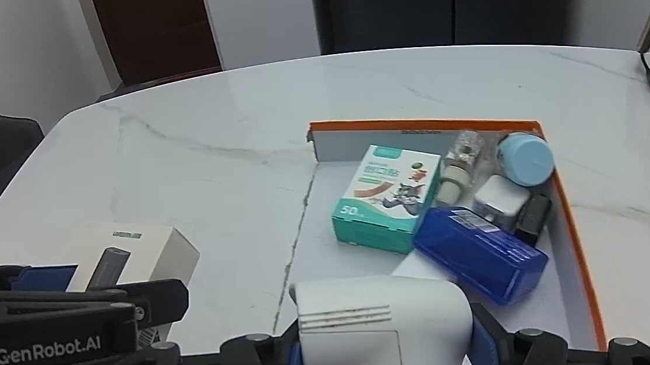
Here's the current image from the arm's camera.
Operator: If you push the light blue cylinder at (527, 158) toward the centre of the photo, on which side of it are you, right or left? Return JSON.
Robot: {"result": "right"}
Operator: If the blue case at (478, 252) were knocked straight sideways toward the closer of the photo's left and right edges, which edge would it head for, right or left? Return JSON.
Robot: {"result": "right"}
